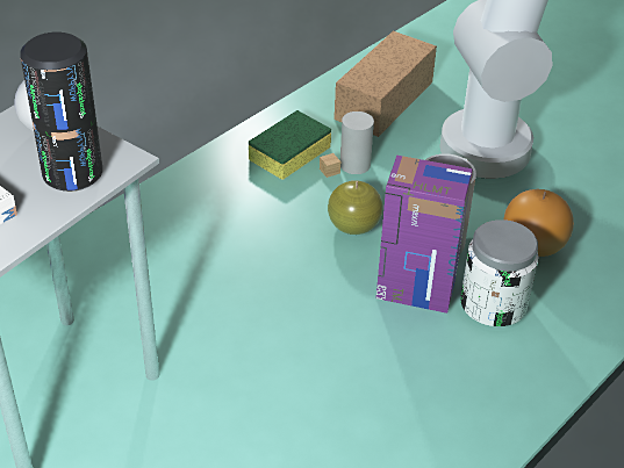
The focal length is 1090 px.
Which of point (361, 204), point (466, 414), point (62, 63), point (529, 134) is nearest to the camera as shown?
point (62, 63)

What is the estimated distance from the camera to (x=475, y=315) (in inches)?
48.83

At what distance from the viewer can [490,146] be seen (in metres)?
1.44

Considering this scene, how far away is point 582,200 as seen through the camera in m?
1.42

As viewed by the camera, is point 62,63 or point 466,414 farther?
point 466,414

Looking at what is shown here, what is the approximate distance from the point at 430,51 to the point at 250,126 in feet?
0.92

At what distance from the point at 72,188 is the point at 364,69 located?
0.67 metres

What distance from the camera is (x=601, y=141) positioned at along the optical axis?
1.51m

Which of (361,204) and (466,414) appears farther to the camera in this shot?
(361,204)

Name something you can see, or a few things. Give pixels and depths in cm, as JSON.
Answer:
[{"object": "jar", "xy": [500, 273], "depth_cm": 118.7}, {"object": "box", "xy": [422, 232], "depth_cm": 118.8}, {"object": "block", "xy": [329, 165], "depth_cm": 142.5}]

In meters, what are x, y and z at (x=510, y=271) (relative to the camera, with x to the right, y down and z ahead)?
(0.217, 0.041, 1.184)

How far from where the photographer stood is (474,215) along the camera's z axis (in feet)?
4.56

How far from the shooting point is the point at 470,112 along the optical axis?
1422 millimetres

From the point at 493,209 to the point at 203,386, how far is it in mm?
460

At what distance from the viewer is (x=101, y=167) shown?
959 mm

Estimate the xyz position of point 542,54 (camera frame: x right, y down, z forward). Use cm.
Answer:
(28.3, -22.2, 133.0)

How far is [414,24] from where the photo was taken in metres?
1.73

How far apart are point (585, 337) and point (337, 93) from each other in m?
0.49
